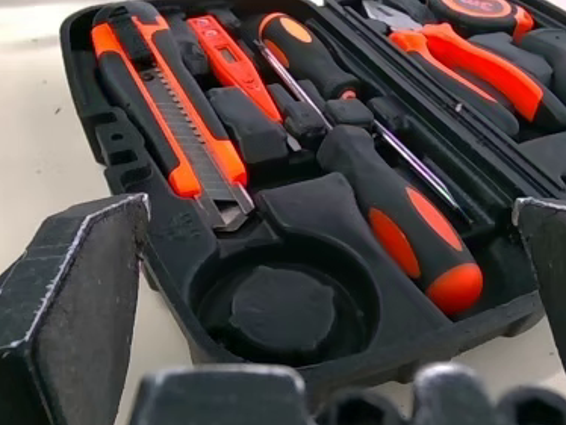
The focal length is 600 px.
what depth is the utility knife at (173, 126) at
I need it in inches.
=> 9.4
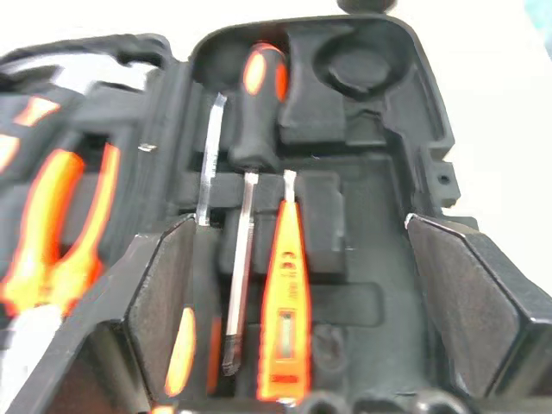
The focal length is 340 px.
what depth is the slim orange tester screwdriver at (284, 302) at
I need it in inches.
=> 5.3
